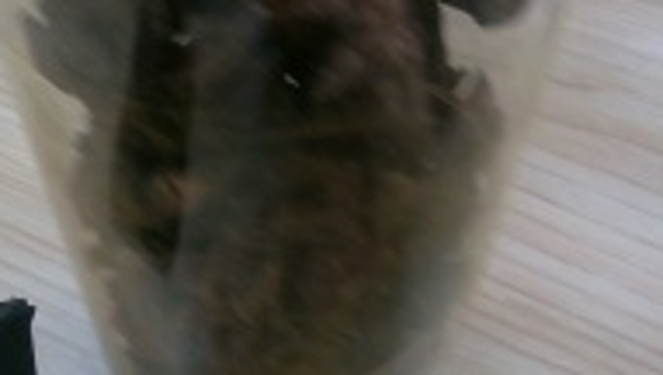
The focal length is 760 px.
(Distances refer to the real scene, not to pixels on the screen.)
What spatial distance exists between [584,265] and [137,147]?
3.95 inches

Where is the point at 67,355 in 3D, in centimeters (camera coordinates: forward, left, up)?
(13.0, 4.7, -3.0)

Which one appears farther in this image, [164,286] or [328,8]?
[164,286]

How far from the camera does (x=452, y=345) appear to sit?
5.34 inches

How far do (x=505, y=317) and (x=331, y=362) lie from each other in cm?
5.3

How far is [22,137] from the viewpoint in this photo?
169mm

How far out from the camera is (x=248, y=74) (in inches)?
2.98

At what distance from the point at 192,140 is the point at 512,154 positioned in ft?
0.32

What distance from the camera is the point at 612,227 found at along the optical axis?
0.16 m

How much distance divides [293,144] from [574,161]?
0.11 metres

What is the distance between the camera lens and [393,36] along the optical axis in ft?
0.25

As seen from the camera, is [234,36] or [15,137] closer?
[234,36]

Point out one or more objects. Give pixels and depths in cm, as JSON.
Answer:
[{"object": "jar", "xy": [282, 157], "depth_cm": 8.0}]

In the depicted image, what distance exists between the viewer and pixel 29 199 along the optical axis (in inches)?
6.14

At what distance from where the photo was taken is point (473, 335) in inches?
5.40

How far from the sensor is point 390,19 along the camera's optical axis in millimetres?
76

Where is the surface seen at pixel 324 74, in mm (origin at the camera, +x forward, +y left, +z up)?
(76, 1, 11)

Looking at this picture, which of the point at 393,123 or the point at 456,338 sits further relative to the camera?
the point at 456,338
